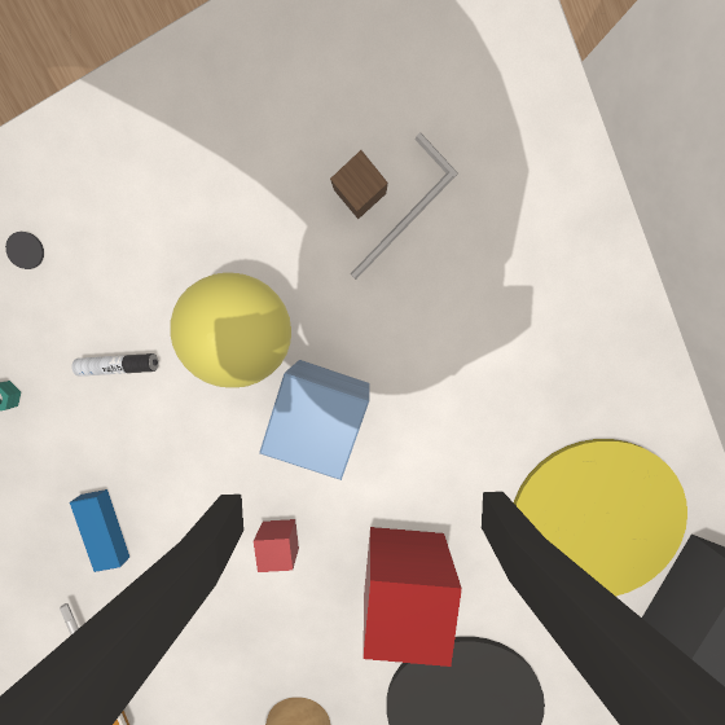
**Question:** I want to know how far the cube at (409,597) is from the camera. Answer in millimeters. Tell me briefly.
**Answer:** The depth of the cube at (409,597) is 193 mm.

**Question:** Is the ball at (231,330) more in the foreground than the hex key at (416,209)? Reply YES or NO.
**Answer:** YES

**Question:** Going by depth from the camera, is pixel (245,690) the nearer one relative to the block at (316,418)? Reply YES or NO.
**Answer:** NO

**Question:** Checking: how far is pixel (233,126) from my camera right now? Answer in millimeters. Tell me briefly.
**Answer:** The camera is separated from pixel (233,126) by 201 mm.

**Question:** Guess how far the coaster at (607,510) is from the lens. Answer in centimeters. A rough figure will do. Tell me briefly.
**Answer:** Seen from the camera, the coaster at (607,510) lies at a depth of 23 cm.

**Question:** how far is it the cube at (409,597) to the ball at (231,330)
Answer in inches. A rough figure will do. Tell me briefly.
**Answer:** Measured in 3D, the distance from the cube at (409,597) to the ball at (231,330) is 6 in.

